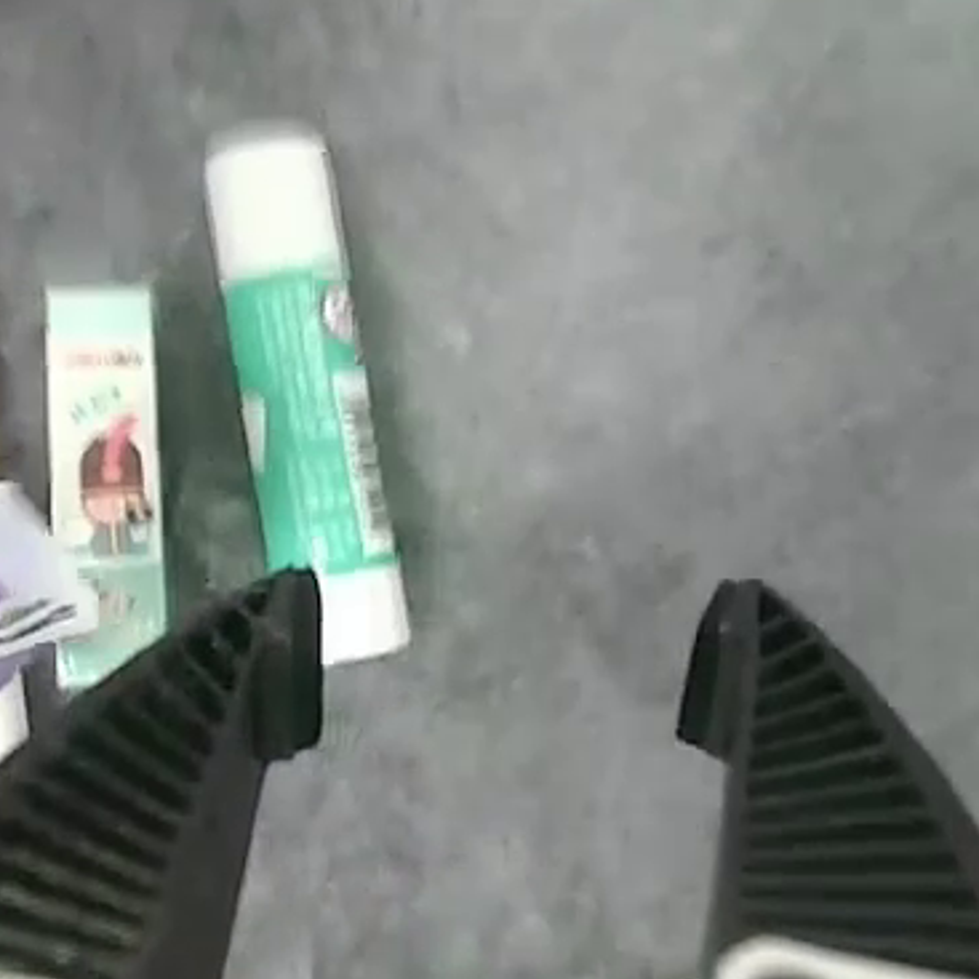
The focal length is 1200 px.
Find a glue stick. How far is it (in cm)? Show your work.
Position in the image: (270, 180)
Edges: (243, 404), (366, 382)
Size in the image = √((366 - 243)² + (404 - 382)²) = 125 px
Actual size ≈ 2.0 cm
Depth = focal length · actual size / size in the image = 1200 · 2.0 / 125 = 19.2 cm
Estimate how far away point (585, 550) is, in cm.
20.6
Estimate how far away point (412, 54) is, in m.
0.22
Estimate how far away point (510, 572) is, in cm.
20.4
